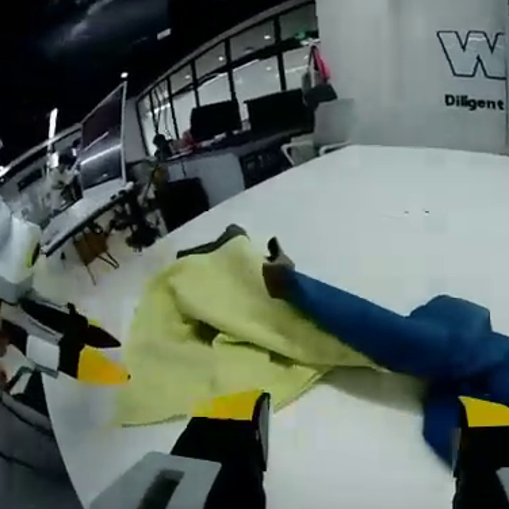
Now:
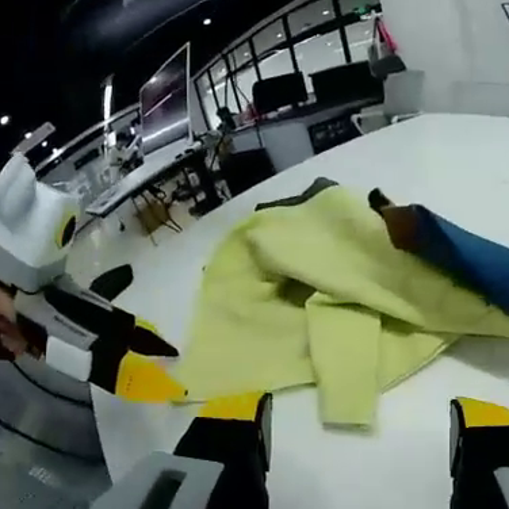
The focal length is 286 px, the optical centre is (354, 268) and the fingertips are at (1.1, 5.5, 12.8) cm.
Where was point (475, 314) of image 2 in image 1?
[340, 350]
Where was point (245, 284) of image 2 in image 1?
[168, 326]
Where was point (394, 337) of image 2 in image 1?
[279, 369]
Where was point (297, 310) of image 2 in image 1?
[207, 348]
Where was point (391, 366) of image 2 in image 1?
[276, 393]
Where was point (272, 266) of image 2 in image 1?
[187, 310]
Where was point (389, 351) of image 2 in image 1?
[275, 381]
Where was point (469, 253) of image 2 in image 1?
[326, 302]
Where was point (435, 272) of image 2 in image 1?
[303, 317]
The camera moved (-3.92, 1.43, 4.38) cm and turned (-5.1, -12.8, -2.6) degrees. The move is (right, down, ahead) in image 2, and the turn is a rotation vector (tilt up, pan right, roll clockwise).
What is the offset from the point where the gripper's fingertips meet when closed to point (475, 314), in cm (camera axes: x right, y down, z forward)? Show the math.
In image 1: (340, 350)
Lens distortion: too large to triangulate
Depth ≈ 16.2 cm
Right of the camera ≈ 7.4 cm
Down from the camera ≈ 2.8 cm
Offset = (right, down, depth) − fingertips = (7.4, 2.8, 16.2) − (1.1, 5.5, 12.8) = (6.3, -2.7, 3.4) cm
Between the fingers? no
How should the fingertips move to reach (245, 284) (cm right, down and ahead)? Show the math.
In image 1: (168, 326)
Lens distortion: too large to triangulate
Depth ≈ 26.4 cm
Right of the camera ≈ -10.6 cm
Down from the camera ≈ 1.6 cm
Offset = (right, down, depth) − fingertips = (-10.6, 1.6, 26.4) − (1.1, 5.5, 12.8) = (-11.7, -3.9, 13.6) cm
Between the fingers? no
